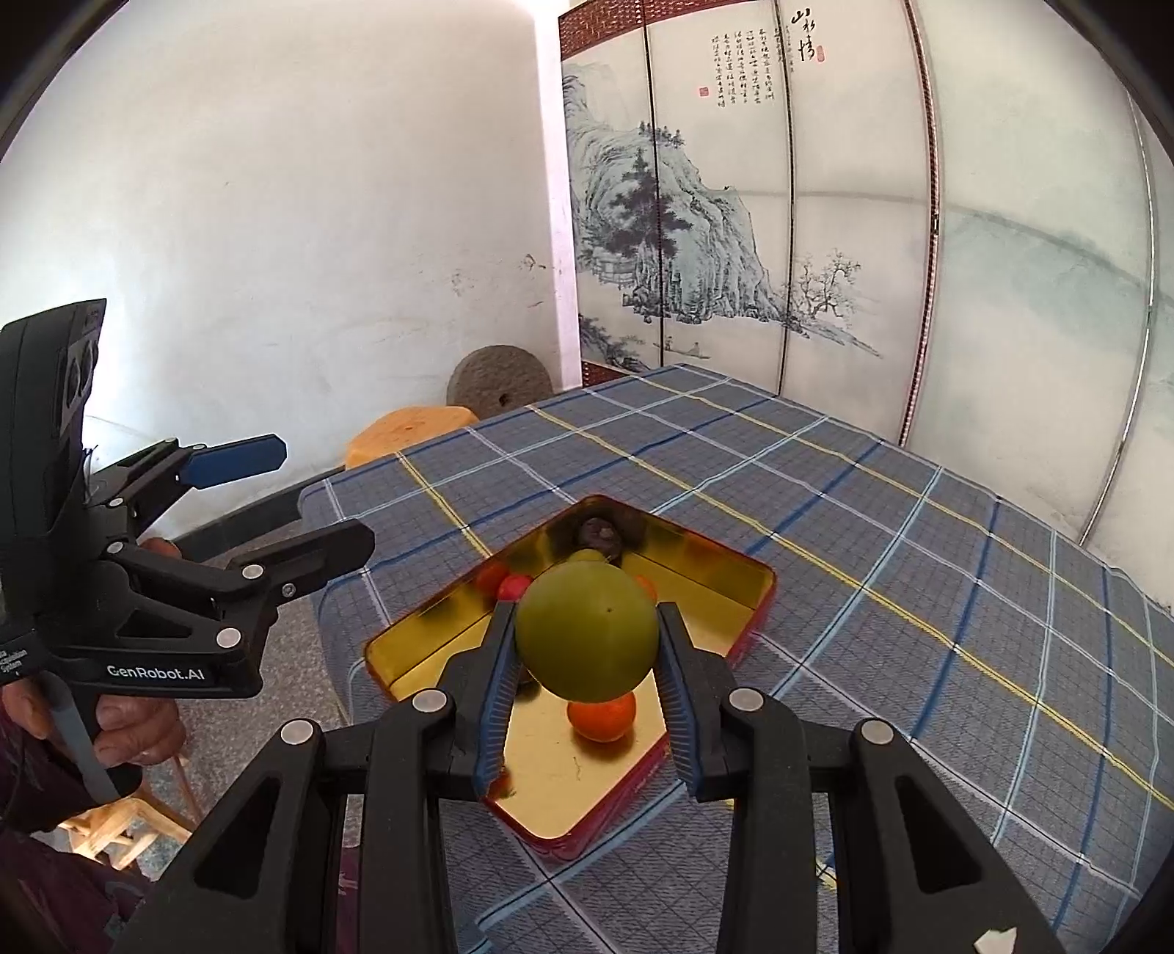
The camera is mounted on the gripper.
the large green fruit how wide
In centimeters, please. 3.7 centimeters
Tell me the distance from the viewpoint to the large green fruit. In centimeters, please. 10.2 centimeters
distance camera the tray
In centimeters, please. 32.8 centimeters
